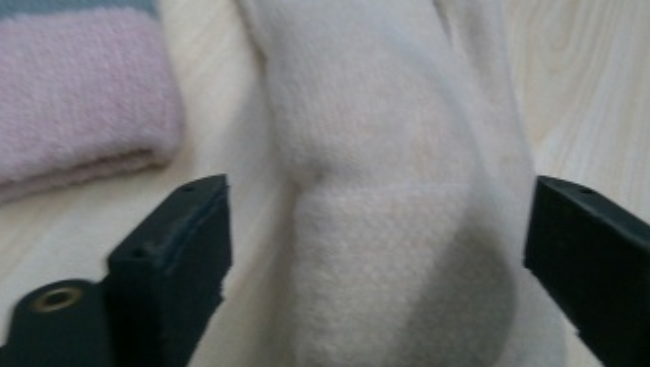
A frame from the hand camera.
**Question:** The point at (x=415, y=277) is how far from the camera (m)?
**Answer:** Around 0.107 m

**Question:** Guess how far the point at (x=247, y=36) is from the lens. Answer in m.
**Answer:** Around 0.157 m

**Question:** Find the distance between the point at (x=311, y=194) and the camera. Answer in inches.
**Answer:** Around 4.5 in

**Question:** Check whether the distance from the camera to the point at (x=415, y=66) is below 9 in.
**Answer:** Yes

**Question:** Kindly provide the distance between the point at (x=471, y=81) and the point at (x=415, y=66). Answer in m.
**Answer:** Around 0.042 m

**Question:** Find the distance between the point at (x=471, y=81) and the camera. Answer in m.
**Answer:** Around 0.163 m

